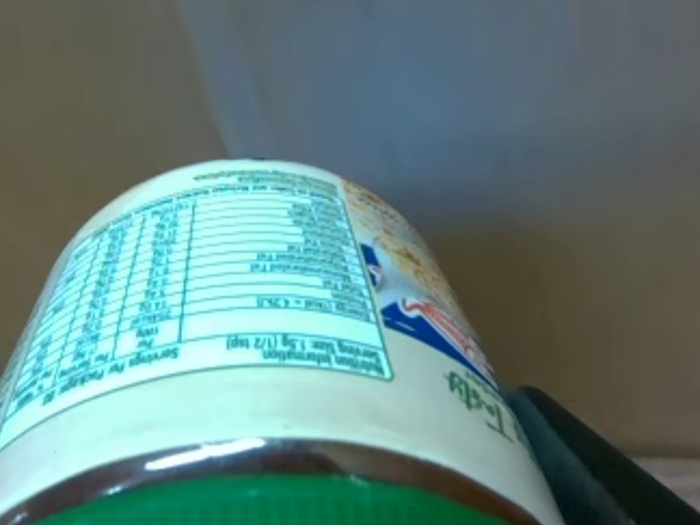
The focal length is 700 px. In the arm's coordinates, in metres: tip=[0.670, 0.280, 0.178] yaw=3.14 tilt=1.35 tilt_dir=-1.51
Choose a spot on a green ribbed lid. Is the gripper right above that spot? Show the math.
Green ribbed lid: at (277, 515)
Where the gripper would land: (273, 422)
Gap right in the image ≈ 0.009 m
Gap up in the image ≈ -0.026 m
Image right, in the arm's axes = (cos(yaw), sin(yaw)) = (cos(3.14), sin(3.14)) = (-1.000, 0.002)
Image up, in the arm's axes = (-sin(yaw), cos(yaw)) = (-0.002, -1.000)
Move = gap right · image right + gap up · image up = 0.009 · (-1.000, 0.002) + (-0.026) · (-0.002, -1.000) = (-0.009, 0.026) m
Goal = tip + move = (0.670, 0.280) + (-0.009, 0.026) = (0.661, 0.306) m
Length of the move = √((-0.009)² + 0.026²) = 0.028 m
Lined up (within 0.02 m)? 0.028 ≥ 0.02, so no
